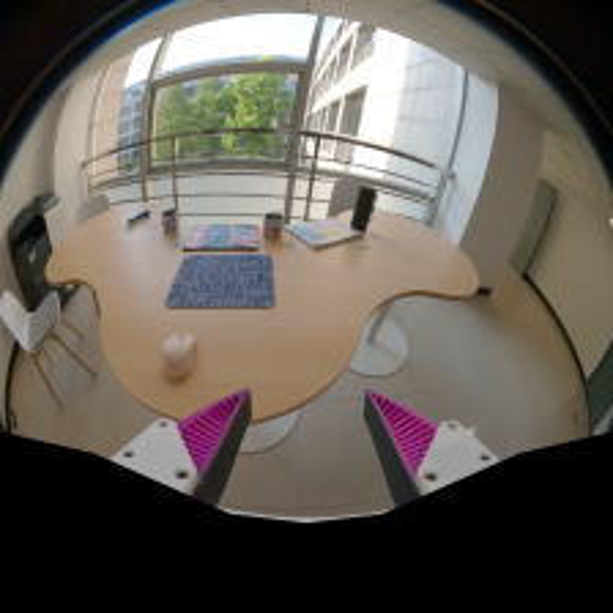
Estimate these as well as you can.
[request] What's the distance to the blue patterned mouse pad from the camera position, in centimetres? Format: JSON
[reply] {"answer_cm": 64.8}
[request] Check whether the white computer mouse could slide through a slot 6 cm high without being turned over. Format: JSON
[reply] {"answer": true}
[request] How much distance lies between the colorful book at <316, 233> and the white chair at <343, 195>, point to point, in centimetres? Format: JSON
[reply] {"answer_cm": 92.3}
